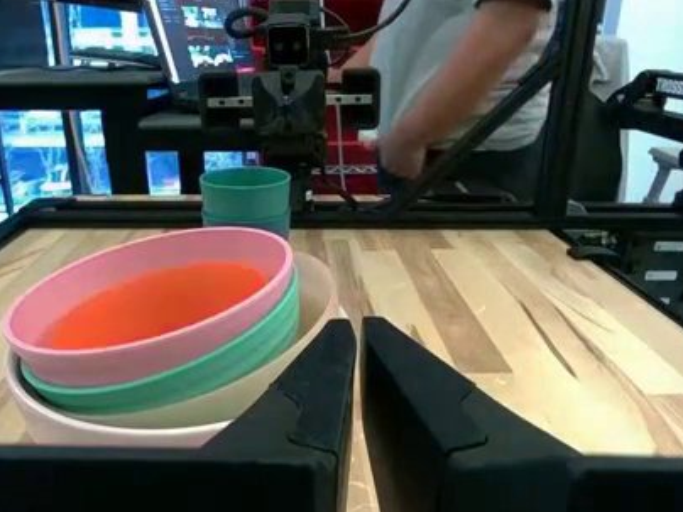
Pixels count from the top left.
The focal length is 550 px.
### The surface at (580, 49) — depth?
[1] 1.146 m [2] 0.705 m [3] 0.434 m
2

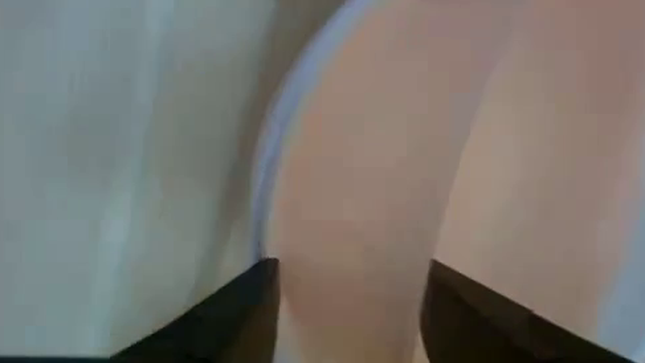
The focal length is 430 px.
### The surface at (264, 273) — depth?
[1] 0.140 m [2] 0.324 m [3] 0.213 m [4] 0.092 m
4

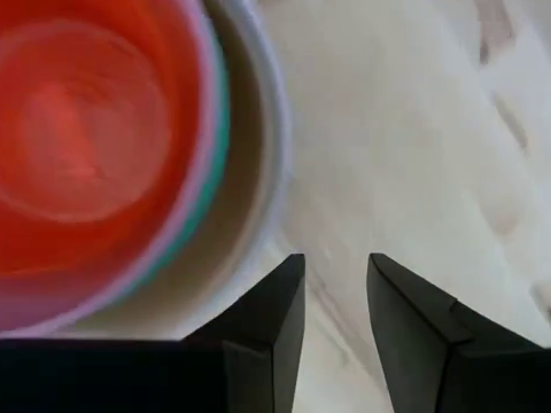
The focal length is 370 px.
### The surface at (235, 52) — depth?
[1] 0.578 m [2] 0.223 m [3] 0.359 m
2

